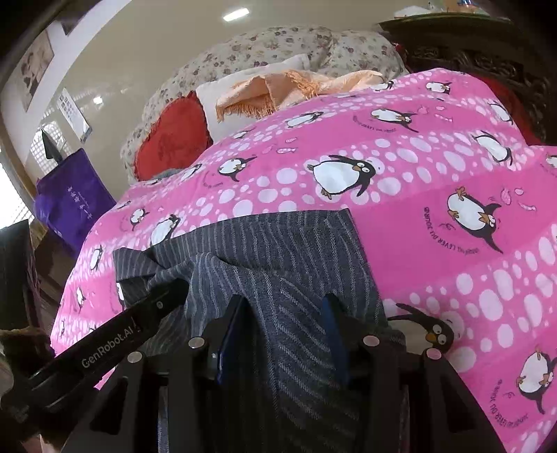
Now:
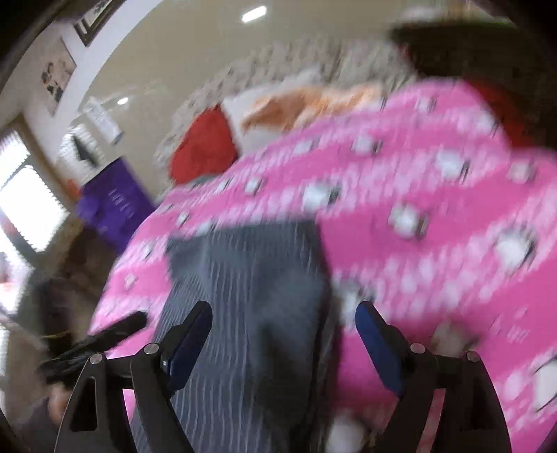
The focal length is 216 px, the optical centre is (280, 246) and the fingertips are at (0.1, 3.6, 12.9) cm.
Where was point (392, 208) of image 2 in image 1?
[449, 191]
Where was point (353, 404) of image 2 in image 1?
out of view
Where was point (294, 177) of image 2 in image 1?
[294, 152]
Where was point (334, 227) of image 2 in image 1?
[373, 215]
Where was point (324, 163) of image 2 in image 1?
[337, 134]
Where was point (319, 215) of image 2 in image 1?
[348, 200]
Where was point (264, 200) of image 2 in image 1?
[250, 184]
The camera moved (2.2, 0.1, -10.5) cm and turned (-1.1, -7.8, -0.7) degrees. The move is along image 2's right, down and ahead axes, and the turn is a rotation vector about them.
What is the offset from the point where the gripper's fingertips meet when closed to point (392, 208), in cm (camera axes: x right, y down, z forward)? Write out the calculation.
Match in image 1: (449, 191)
Lens distortion: too large to triangulate
Depth by eye ≈ 20.6 cm
Right of the camera ≈ 12.1 cm
Down from the camera ≈ -4.0 cm
Offset = (right, down, depth) - fingertips = (12.1, -4.0, 20.6) - (0.1, 3.6, 12.9) = (12.0, -7.6, 7.7) cm
Is that point where the fingertips would close? no
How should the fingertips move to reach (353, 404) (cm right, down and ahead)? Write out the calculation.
Match in image 1: out of view, so can't triangulate
Depth by eye ≈ 13.2 cm
Right of the camera ≈ 5.9 cm
Down from the camera ≈ 12.7 cm
Offset = (right, down, depth) - fingertips = (5.9, 12.7, 13.2) - (0.1, 3.6, 12.9) = (5.8, 9.1, 0.3) cm
Is that point where the fingertips would close? no
